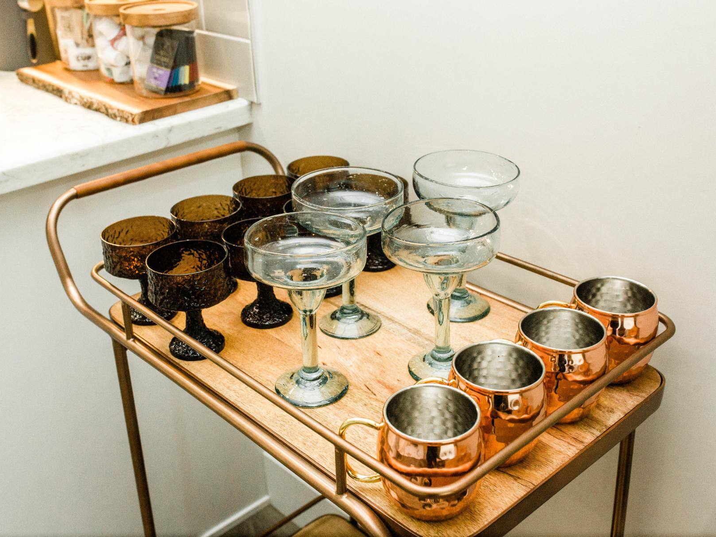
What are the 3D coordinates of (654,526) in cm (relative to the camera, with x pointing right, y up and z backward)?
(42, -37, -101)

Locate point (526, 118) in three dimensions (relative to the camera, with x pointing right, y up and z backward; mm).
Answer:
(224, 200, -944)

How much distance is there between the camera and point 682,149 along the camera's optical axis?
2.66ft

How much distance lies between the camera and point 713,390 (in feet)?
2.88

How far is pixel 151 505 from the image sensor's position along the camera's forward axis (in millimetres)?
1393

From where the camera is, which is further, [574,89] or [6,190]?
[6,190]

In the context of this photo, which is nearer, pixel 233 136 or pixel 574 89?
pixel 574 89

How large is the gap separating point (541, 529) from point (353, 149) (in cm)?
71

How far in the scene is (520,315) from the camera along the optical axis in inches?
38.7

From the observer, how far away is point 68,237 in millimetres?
1220

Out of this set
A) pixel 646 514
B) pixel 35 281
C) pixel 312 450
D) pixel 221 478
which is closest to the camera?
pixel 312 450

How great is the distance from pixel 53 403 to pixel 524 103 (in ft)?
3.22

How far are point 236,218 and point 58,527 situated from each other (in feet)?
2.68

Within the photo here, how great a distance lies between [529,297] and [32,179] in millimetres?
785

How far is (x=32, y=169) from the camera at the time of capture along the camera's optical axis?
3.63 feet

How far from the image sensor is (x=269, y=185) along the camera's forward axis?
111 cm

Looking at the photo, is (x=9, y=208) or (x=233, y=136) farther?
(x=233, y=136)

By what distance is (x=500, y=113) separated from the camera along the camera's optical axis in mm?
969

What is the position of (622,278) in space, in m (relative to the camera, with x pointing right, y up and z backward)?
(0.31, -0.01, -0.84)

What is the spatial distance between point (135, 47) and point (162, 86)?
0.30 feet

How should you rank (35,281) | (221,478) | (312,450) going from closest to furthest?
1. (312,450)
2. (35,281)
3. (221,478)

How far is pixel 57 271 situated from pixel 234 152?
1.16 feet

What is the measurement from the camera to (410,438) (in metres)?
0.61
